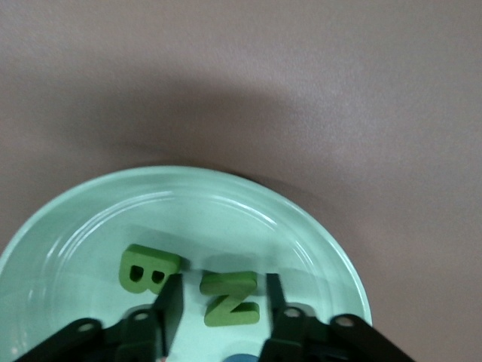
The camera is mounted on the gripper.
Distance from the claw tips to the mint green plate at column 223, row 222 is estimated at 0.039 m.
